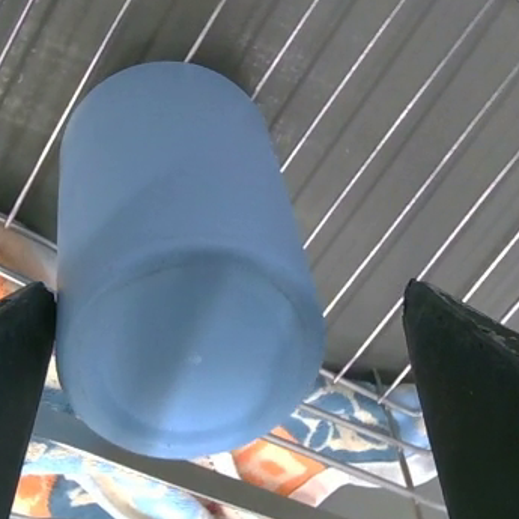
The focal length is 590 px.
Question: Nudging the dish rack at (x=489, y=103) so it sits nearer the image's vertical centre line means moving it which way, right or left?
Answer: left

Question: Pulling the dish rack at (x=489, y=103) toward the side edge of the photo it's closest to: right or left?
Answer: right

